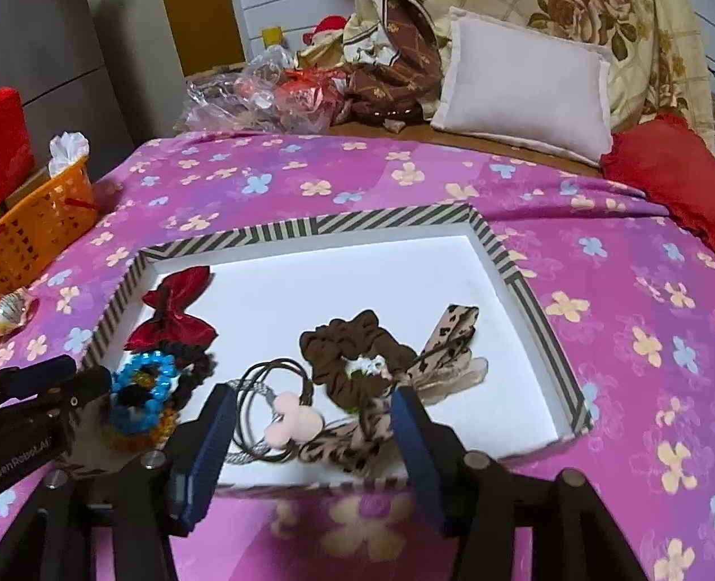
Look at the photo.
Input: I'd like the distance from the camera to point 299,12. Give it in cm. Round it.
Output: 81 cm
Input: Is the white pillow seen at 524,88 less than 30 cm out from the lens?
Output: No
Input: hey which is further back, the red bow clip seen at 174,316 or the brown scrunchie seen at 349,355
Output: The red bow clip
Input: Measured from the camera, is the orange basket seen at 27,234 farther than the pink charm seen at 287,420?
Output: Yes
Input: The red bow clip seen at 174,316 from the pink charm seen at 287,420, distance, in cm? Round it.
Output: 14 cm
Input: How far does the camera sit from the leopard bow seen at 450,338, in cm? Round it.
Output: 20 cm
